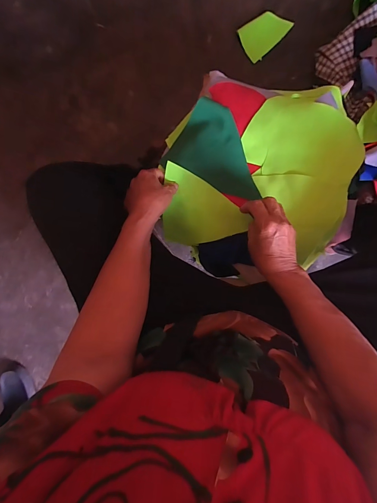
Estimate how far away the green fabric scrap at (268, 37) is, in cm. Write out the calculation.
Edge pixels: (251, 62), (292, 21)
True span ≈ 16.0 cm
Apparent span = √((292 − 251)² + (62 − 21)²) = 58 px
Focal length ≈ 290 px
Distance = focal length × true span / apparent span = 290 × 16.0 / 58 = 80.0 cm
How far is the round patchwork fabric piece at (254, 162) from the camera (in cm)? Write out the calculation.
Edge pixels: (237, 80), (237, 285)
True span ≈ 37.0 cm
Apparent span = 285 − 80 = 205 px
Distance = focal length × true span / apparent span = 290 × 37.0 / 205 = 52.3 cm
